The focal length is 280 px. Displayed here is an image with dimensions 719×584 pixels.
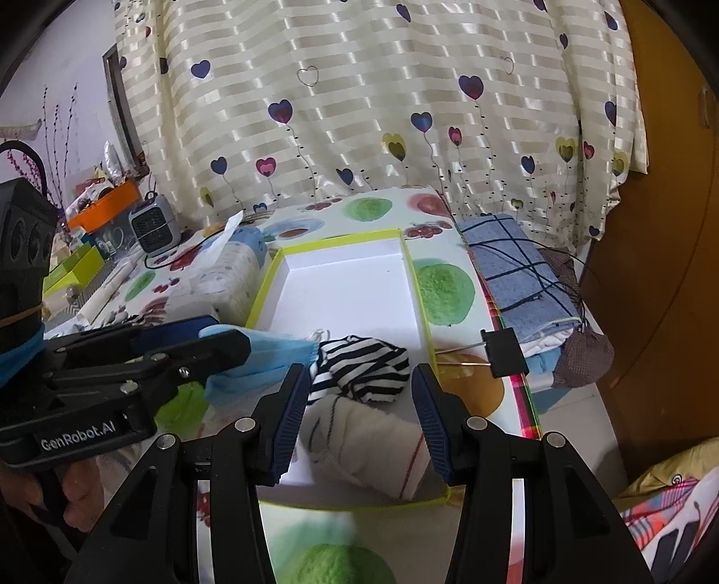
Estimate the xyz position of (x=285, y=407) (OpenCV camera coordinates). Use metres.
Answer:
(-0.024, 0.035, 0.085)

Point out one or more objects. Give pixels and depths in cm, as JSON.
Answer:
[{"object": "black-and-white striped sock", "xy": [360, 364], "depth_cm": 18.0}, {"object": "blue face mask", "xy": [265, 359], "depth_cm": 16.2}, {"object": "folded blue checked cloth", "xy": [517, 278], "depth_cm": 51.3}, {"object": "binder clip", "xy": [503, 350], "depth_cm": 20.5}]

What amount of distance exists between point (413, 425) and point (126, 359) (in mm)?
167

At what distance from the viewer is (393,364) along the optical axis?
18.6 cm

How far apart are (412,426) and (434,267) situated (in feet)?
0.679

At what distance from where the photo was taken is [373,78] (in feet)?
1.495

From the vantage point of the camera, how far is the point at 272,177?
0.610 m

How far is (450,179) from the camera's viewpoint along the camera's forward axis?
0.592 meters

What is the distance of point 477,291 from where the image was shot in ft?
0.863

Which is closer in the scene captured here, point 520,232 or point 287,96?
point 287,96

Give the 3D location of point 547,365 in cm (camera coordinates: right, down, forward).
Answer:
(41.4, 13.9, 49.1)

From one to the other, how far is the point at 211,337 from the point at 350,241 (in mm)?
236

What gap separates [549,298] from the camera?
0.465 m

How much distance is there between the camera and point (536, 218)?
0.631 m

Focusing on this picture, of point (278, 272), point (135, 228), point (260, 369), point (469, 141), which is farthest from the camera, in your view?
point (469, 141)

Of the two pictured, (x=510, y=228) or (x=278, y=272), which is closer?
(x=278, y=272)

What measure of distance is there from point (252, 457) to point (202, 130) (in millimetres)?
731

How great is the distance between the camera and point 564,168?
0.533 meters
